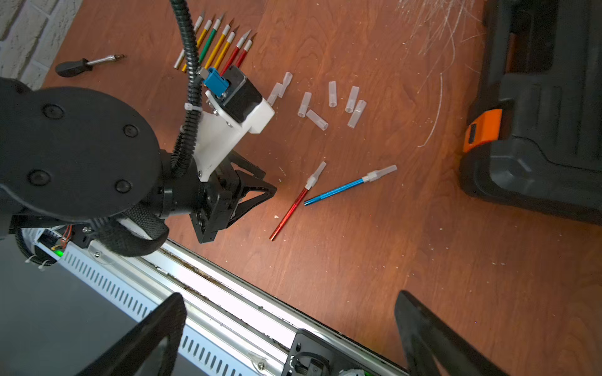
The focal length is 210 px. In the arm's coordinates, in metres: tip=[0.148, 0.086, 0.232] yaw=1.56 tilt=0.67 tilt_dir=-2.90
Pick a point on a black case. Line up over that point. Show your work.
Black case: at (538, 170)
Spot straight below the gripper: (321, 250)
Error right in the picture ≈ 0.218 m
Error up in the picture ≈ 0.085 m
Picture right, in the arm's axes = (cos(yaw), sin(yaw)) = (cos(1.56), sin(1.56)) = (0.011, 1.000)
Picture up, in the arm's axes = (-sin(yaw), cos(yaw)) = (-1.000, 0.011)
Move = error right × picture right + error up × picture up = 0.218 × (0.011, 1.000) + 0.085 × (-1.000, 0.011) = (-0.083, 0.219) m
Target = tip + move = (0.148, 0.086) + (-0.083, 0.219) = (0.065, 0.305) m
Length of the move = √((-0.083)² + 0.219²) = 0.234 m
Lined up before the move (within 0.02 m)? 0.234 ≥ 0.02, so no
